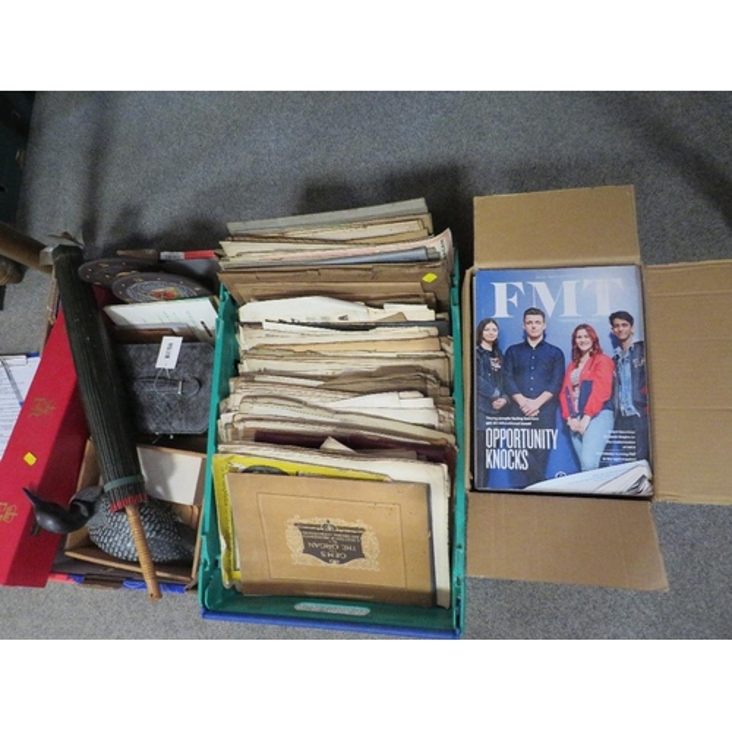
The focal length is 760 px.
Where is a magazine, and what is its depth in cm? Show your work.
Location: (561, 382)
Endpoints: (552, 268), (567, 491)
Size in the image = sqrt((567 - 552)^2 + (491 - 268)^2) = 224 px
True size: about 29.6 cm
Distance from the camera = focal length * true size / size in the image = 760 * 29.6 / 224 = 100.4 cm
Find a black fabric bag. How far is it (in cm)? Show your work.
Location: (169, 388)
Endpoints: (119, 344), (207, 423)
Size in the image = sqrt((207 - 119)^2 + (423 - 344)^2) = 118 px
True size: about 19.7 cm
Distance from the camera = focal length * true size / size in the image = 760 * 19.7 / 118 = 126.9 cm
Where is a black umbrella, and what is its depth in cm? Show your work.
Location: (103, 401)
Endpoints: (62, 243), (155, 598)
Size in the image = sqrt((155 - 62)^2 + (598 - 243)^2) = 367 px
True size: about 57.6 cm
Distance from the camera = focal length * true size / size in the image = 760 * 57.6 / 367 = 119.3 cm
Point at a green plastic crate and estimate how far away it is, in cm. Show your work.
Location: (327, 608)
Endpoints: (221, 289), (388, 634)
Size in the image = sqrt((388 - 221)^2 + (634 - 289)^2) = 383 px
True size: about 53.7 cm
Distance from the camera = focal length * true size / size in the image = 760 * 53.7 / 383 = 106.6 cm
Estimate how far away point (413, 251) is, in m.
1.04
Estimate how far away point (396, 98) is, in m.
1.49
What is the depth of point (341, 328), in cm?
111.6
